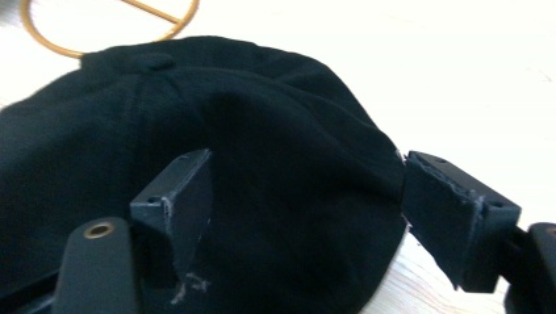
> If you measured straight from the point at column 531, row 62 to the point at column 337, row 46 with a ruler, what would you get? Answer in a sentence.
Going straight from the point at column 531, row 62 to the point at column 337, row 46 covers 196 millimeters.
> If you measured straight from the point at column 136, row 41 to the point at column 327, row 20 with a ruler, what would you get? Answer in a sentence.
Going straight from the point at column 136, row 41 to the point at column 327, row 20 covers 184 millimeters.
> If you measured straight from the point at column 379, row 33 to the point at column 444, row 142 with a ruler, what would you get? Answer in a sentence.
Going straight from the point at column 379, row 33 to the point at column 444, row 142 covers 126 millimeters.
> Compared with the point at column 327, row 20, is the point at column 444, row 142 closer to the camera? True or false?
true
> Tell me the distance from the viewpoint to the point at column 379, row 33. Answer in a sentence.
In this image, the depth of the point at column 379, row 33 is roughly 283 millimeters.
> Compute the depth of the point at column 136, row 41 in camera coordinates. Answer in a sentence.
Relative to the camera, the point at column 136, row 41 sits at a depth of 258 millimeters.
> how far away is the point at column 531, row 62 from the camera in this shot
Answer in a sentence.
From the lens, the point at column 531, row 62 is about 281 millimeters away.
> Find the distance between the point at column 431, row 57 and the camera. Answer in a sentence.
In camera coordinates, the point at column 431, row 57 has a depth of 275 millimeters.
